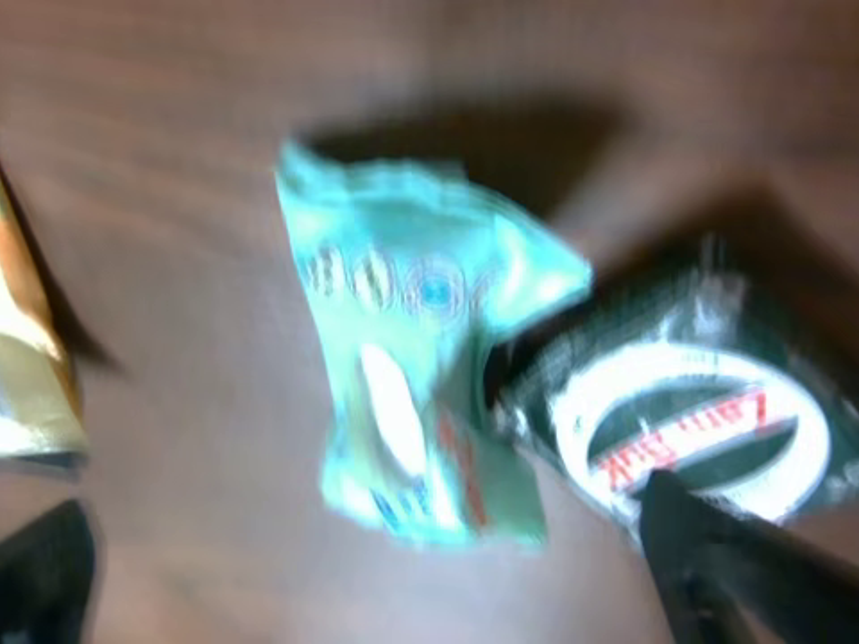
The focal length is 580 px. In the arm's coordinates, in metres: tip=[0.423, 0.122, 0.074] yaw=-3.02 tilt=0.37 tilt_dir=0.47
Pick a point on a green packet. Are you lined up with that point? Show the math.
Green packet: pixel (432, 267)
Where the gripper would land: (422, 366)
Offset right in the picture: about 0.000 m
Offset up in the picture: about 0.024 m
Picture right, in the arm's axes = (cos(yaw), sin(yaw)) = (cos(-3.02), sin(-3.02)) = (-0.993, -0.121)
Picture up, in the arm's axes = (-sin(yaw), cos(yaw)) = (0.121, -0.993)
Move = offset right * picture right + offset up * picture up = 0.000 * (-0.993, -0.121) + 0.024 * (0.121, -0.993) = (0.003, -0.024) m
Target = tip + move = (0.423, 0.122) + (0.003, -0.024) = (0.426, 0.098) m
Length of the move = sqrt(0.003^2 + (-0.024)^2) = 0.024 m
Lined up (within 0.02 m)? 0.024 >= 0.02, so no
